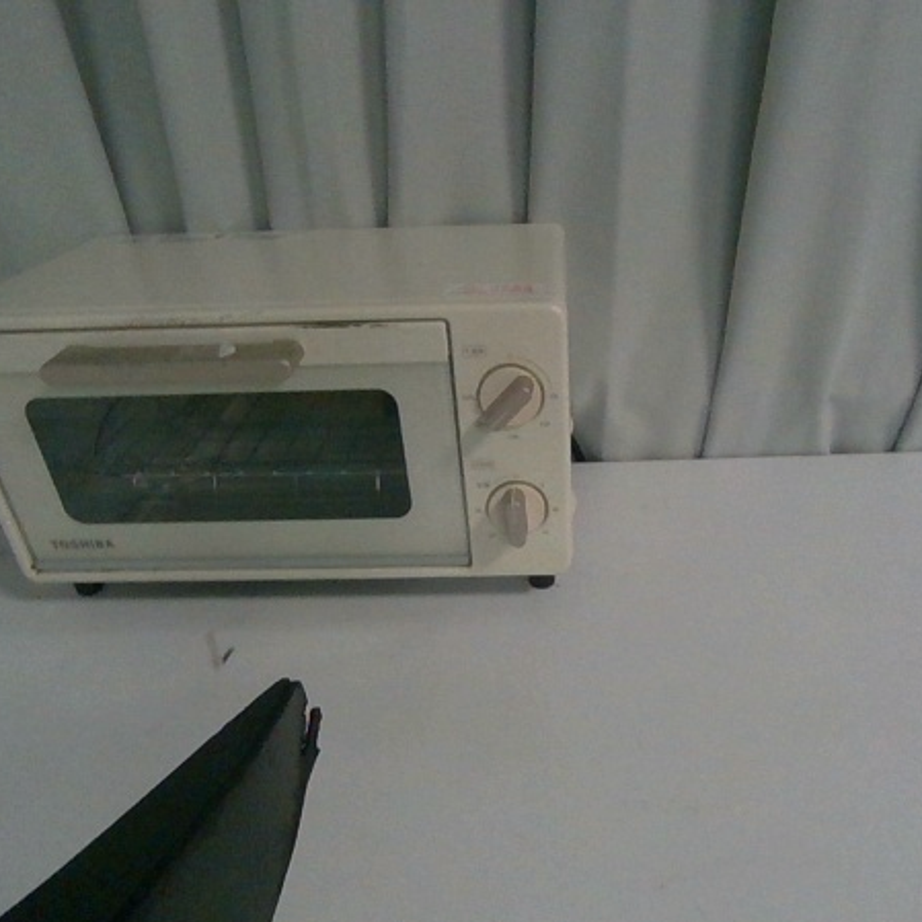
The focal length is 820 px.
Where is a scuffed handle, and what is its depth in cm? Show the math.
Pixel: (233, 364)
Endpoints: (48, 363), (298, 363)
Size in pixels = 298 − 48 = 250 px
Actual size ≈ 12.7 cm
Distance = focal length × actual size / size in pixels = 820 × 12.7 / 250 = 41.7 cm
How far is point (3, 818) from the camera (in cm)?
39.0
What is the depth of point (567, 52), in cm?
50.1
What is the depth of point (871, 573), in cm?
55.1
